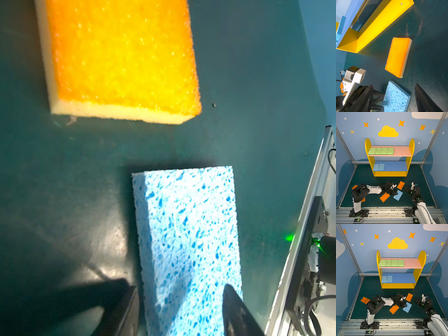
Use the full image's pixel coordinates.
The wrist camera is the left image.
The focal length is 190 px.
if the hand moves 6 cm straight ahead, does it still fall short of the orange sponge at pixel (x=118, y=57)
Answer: no
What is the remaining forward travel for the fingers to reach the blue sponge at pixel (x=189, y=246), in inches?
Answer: ~0.7 in
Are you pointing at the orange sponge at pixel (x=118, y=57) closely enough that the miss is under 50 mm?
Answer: no
